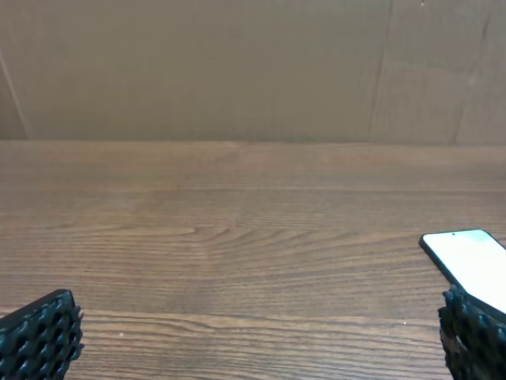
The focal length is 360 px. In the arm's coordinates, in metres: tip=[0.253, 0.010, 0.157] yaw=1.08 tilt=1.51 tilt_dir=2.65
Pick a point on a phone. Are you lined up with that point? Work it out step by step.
Phone: at (480, 267)
Going straight down, the gripper lands: below the image
Gap right in the image ≈ 0.218 m
Gap up in the image ≈ 0.186 m
Image right, in the arm's axes = (cos(yaw), sin(yaw)) = (cos(1.08), sin(1.08)) = (0.471, 0.882)
Image up, in the arm's axes = (-sin(yaw), cos(yaw)) = (-0.882, 0.471)
Move = gap right × image right + gap up × image up = 0.218 × (0.471, 0.882) + 0.186 × (-0.882, 0.471) = (-0.061, 0.280) m
Target = tip + move = (0.253, 0.010) + (-0.061, 0.280) = (0.192, 0.290) m
Length of the move = √((-0.061)² + 0.280²) = 0.287 m
Lined up (within 0.02 m)? 0.287 ≥ 0.02, so no
